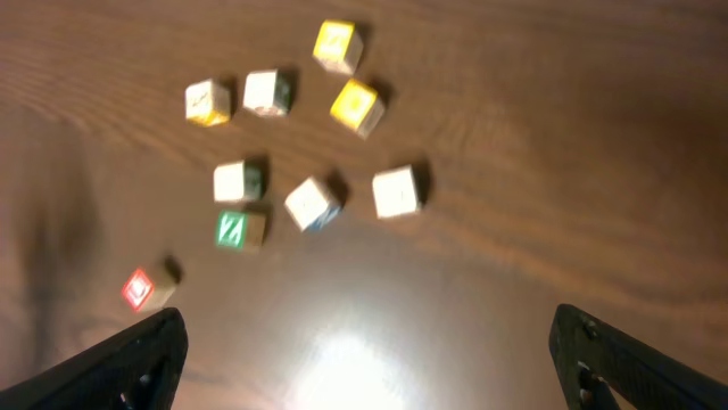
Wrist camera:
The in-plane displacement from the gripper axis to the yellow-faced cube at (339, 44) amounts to 2.0 centimeters to the left and 6.4 centimeters up.
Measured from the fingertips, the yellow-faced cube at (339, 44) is 27.4 centimeters away.
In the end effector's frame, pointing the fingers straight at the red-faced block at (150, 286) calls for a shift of 19.9 centimeters to the left and 14.4 centimeters down.
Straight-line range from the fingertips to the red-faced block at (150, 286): 32.3 centimeters.
